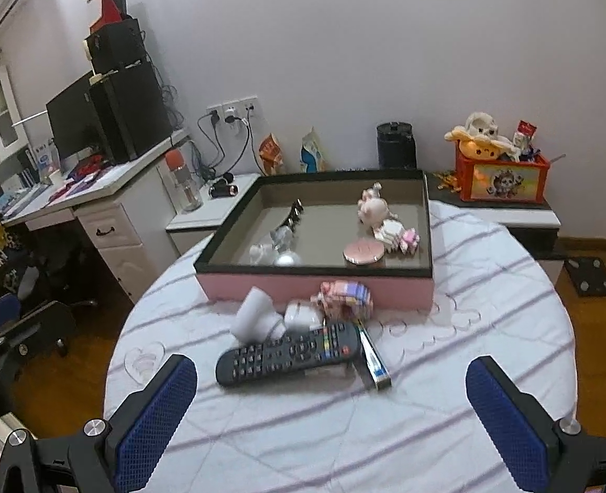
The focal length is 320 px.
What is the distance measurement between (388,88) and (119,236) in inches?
45.69

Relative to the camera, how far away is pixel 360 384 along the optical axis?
0.28 m

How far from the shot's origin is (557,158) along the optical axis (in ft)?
3.28

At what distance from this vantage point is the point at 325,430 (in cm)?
24.7

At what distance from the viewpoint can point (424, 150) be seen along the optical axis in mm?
1196

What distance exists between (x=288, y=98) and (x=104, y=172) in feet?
2.66

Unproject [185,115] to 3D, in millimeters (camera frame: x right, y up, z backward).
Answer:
(-552, 608, -1345)

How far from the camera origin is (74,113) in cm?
125.8

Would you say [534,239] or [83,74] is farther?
[83,74]

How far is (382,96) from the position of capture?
111.2 cm

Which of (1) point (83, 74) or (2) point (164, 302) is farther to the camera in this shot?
(1) point (83, 74)

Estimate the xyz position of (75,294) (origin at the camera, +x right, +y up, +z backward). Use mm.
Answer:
(-1423, -267, -1627)

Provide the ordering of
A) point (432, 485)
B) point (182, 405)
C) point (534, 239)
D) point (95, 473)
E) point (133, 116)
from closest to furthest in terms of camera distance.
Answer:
point (95, 473)
point (182, 405)
point (432, 485)
point (534, 239)
point (133, 116)

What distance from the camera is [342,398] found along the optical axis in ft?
0.88

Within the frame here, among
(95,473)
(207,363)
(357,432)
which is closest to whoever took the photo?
(95,473)

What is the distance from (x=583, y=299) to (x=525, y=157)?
0.69m

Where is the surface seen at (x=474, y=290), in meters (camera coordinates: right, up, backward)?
(0.195, -0.049, -0.329)

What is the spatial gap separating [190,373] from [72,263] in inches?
73.67

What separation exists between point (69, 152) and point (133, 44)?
776 mm

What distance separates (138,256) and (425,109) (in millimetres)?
1246

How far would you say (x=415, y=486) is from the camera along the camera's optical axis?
18.6 centimetres

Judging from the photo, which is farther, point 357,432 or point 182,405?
point 357,432

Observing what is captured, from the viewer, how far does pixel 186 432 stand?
0.26 m
